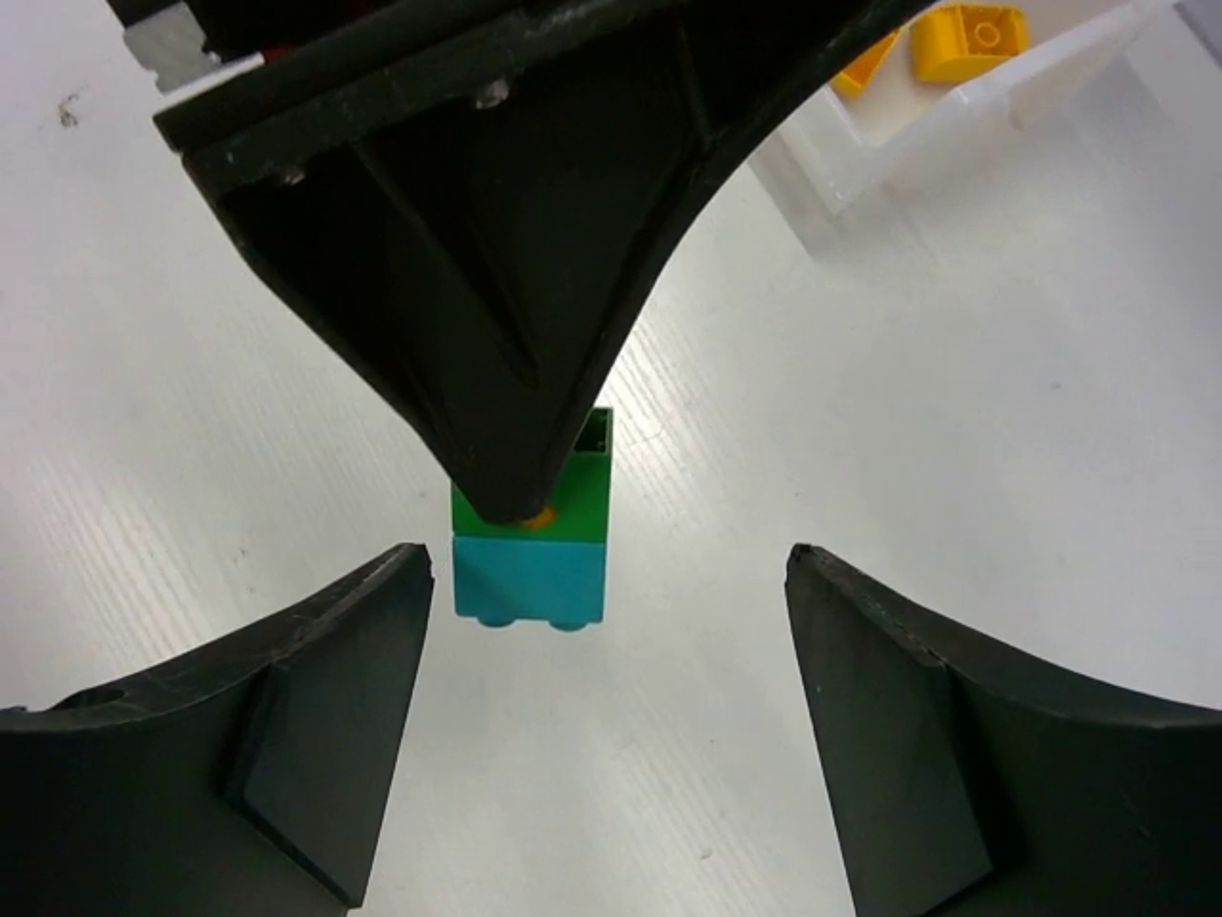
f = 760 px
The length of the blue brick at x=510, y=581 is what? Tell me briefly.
31 mm end to end.
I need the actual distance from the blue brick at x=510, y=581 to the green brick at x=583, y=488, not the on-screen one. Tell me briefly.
Close to 25 mm.
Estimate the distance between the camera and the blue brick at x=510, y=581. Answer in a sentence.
Its depth is about 155 mm.
